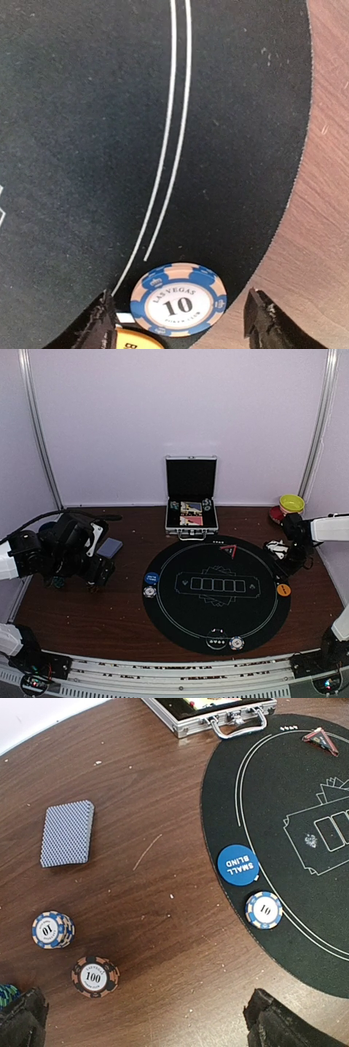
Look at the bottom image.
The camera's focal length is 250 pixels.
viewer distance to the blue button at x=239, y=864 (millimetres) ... 260
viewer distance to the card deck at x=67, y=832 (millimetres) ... 296
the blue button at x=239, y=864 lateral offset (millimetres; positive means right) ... 105
